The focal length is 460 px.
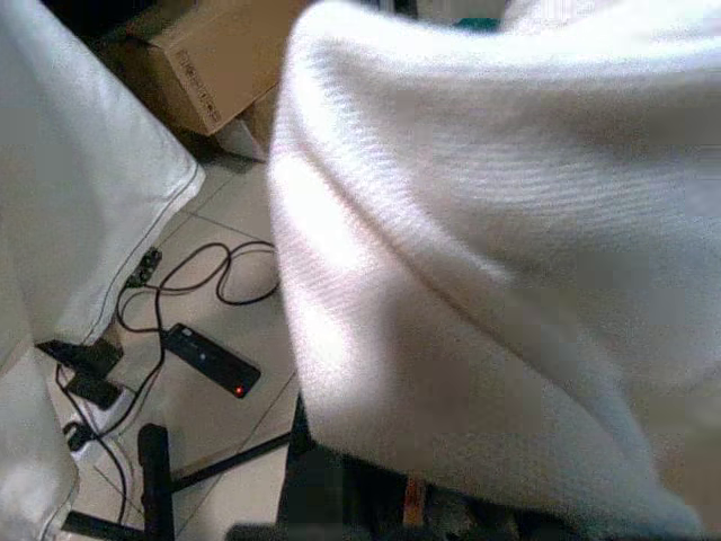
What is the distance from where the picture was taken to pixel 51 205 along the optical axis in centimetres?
39.8

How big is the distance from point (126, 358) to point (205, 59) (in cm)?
64.1

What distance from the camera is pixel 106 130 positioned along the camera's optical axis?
1.366ft

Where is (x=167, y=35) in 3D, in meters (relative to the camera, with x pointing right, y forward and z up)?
(-0.386, 0.888, 0.463)

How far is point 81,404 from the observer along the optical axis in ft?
2.702

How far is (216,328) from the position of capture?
95.1 cm

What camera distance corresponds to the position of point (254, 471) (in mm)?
770

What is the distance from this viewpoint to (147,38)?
0.896 m

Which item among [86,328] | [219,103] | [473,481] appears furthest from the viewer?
[219,103]

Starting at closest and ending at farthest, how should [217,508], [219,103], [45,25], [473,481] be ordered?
[473,481] → [45,25] → [217,508] → [219,103]

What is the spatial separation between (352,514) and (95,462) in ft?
3.086

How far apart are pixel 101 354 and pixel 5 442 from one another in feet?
1.865

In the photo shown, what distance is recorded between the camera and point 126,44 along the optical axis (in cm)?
93.7

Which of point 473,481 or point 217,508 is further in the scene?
point 217,508

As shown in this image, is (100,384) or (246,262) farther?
(246,262)

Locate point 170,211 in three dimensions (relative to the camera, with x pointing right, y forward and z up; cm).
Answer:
(-19.8, 46.5, 6.1)

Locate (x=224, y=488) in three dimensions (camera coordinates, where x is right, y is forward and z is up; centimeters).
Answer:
(-23.4, 76.4, -36.4)

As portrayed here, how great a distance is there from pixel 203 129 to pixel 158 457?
674mm

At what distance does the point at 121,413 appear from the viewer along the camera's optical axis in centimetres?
84.9

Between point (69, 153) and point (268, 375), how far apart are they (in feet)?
1.812

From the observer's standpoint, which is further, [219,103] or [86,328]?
[219,103]

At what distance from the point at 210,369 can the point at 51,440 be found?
0.429 meters

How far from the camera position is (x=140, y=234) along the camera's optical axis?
471 millimetres
